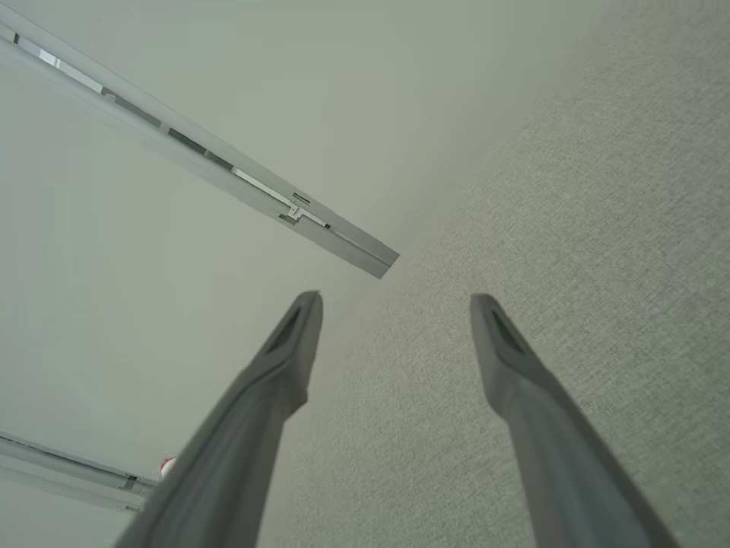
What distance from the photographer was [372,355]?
378 mm

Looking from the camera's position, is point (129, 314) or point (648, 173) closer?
point (648, 173)

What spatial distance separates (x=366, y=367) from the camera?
37.8cm

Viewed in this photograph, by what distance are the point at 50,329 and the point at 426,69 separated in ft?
3.191

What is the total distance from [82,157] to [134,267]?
0.229 metres

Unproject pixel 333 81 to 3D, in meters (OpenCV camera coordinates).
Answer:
(-0.054, -0.336, 0.652)

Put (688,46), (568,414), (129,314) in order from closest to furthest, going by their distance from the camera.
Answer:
(568,414), (688,46), (129,314)

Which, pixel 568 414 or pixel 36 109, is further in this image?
pixel 36 109

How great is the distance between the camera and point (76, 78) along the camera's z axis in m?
0.625

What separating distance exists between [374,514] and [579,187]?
0.267 m

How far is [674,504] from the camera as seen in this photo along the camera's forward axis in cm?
12.9

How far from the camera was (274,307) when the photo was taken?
865 millimetres

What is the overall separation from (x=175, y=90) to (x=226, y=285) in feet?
1.277

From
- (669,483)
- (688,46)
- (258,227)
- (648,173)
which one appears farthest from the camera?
(258,227)

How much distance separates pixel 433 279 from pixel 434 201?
437 millimetres

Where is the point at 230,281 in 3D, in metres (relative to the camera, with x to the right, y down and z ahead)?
(-0.292, 0.017, 0.831)

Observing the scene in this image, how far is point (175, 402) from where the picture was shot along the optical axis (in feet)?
3.233

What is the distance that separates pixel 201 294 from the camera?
84.0 centimetres

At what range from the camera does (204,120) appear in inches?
26.71

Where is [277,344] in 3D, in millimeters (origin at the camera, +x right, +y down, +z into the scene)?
(-21, 17, 91)

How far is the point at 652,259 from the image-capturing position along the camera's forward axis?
0.179m

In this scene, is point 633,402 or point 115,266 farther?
point 115,266

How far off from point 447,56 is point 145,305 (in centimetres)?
79.8
